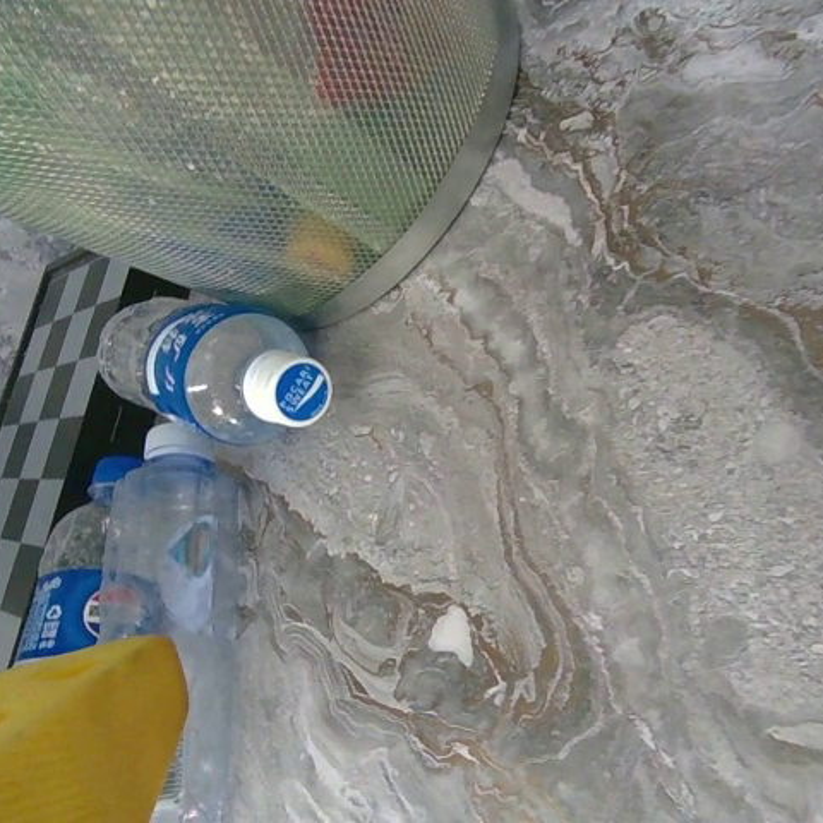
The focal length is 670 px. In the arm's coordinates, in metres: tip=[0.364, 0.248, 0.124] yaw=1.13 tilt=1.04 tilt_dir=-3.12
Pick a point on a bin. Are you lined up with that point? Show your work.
Bin: at (247, 138)
Spot straight below the gripper: (768, 687)
Error right in the picture ~ -0.113 m
Error up in the picture ~ 0.178 m
Picture right, in the arm's axes = (cos(yaw), sin(yaw)) = (cos(1.13), sin(1.13)) = (0.427, 0.904)
Picture up, in the arm's axes = (-sin(yaw), cos(yaw)) = (-0.904, 0.427)
Move = error right * picture right + error up * picture up = -0.113 * (0.427, 0.904) + 0.178 * (-0.904, 0.427) = (-0.209, -0.026) m
Target = tip + move = (0.364, 0.248) + (-0.209, -0.026) = (0.155, 0.222) m
Distance to move = sqrt((-0.209)**2 + (-0.026)**2) = 0.211 m
Lined up (within 0.02 m)? 0.211 >= 0.02, so no
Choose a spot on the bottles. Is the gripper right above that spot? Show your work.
Bottles: at (216, 367)
Spot straight below the gripper: (768, 687)
Error right in the picture ~ -0.184 m
Error up in the picture ~ 0.129 m
Picture right, in the arm's axes = (cos(yaw), sin(yaw)) = (cos(1.13), sin(1.13)) = (0.427, 0.904)
Picture up, in the arm's axes = (-sin(yaw), cos(yaw)) = (-0.904, 0.427)
Move = error right * picture right + error up * picture up = -0.184 * (0.427, 0.904) + 0.129 * (-0.904, 0.427) = (-0.195, -0.111) m
Target = tip + move = (0.364, 0.248) + (-0.195, -0.111) = (0.169, 0.137) m
Distance to move = sqrt((-0.195)**2 + (-0.111)**2) = 0.224 m
Lined up (within 0.02 m)? 0.224 >= 0.02, so no
